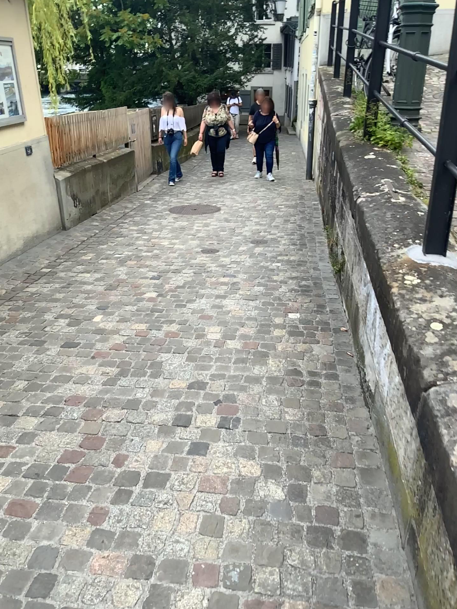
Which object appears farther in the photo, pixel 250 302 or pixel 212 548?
pixel 250 302

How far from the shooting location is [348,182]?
2965 mm

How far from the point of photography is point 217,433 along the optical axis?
2293 millimetres

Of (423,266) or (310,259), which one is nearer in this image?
(423,266)

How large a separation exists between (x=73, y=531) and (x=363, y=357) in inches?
69.5

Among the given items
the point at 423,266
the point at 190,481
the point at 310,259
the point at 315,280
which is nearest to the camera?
the point at 423,266

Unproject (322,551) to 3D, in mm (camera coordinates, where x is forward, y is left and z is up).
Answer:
(1701, -311, -817)

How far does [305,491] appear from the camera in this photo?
1953 millimetres

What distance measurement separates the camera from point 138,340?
319 cm

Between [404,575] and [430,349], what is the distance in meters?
0.73

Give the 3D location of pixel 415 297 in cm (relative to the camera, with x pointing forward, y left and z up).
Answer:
(172, -63, 2)

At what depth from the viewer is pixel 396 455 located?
1.99 metres

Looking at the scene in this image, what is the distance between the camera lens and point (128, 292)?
3987mm

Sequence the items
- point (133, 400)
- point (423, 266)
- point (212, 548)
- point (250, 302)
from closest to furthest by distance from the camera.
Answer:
point (212, 548), point (423, 266), point (133, 400), point (250, 302)

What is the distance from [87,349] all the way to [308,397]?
4.46 feet

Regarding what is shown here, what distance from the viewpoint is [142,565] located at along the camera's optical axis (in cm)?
165

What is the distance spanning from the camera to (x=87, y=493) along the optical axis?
1.95 metres

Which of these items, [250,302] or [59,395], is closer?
[59,395]

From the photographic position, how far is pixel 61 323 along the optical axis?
136 inches

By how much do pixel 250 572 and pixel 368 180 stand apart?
2.09 meters

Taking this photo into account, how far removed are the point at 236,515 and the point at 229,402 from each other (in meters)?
0.73

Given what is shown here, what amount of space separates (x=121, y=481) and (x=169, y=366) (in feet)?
3.07

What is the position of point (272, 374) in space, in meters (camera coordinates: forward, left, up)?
(2.78, -0.24, -0.38)
